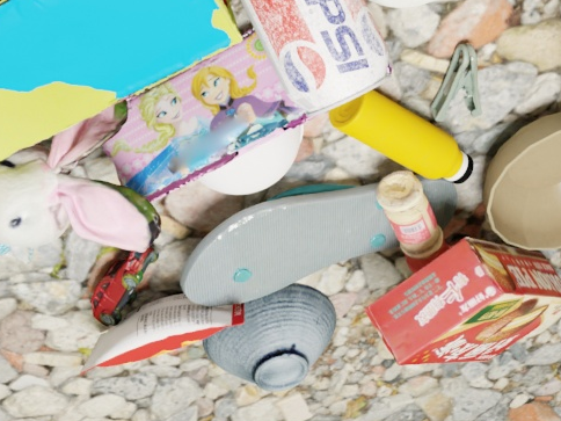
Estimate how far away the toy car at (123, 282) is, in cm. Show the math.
Edges: (151, 248), (102, 325)
Real span ≈ 8.1 cm
Apparent span = √((151 - 102)² + (325 - 248)²) = 91 px
Focal length ≈ 1060 px
Distance = focal length × real span / apparent span = 1060 × 8.1 / 91 = 94.4 cm
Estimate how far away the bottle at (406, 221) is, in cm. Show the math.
Edges: (390, 172), (431, 259)
Real span ≈ 8.4 cm
Apparent span = √((431 - 390)² + (259 - 172)²) = 96 px
Distance = focal length × real span / apparent span = 1060 × 8.4 / 96 = 92.8 cm
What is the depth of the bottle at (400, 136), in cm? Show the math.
Edges: (343, 104), (470, 175)
Real span ≈ 12.4 cm
Apparent span = √((470 - 343)² + (175 - 104)²) = 145 px
Distance = focal length × real span / apparent span = 1060 × 12.4 / 145 = 90.6 cm
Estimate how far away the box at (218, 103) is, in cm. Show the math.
Edges: (116, 167), (279, 75)
Real span ≈ 14.4 cm
Apparent span = √((279 - 116)² + (167 - 75)²) = 187 px
Distance = focal length × real span / apparent span = 1060 × 14.4 / 187 = 81.6 cm
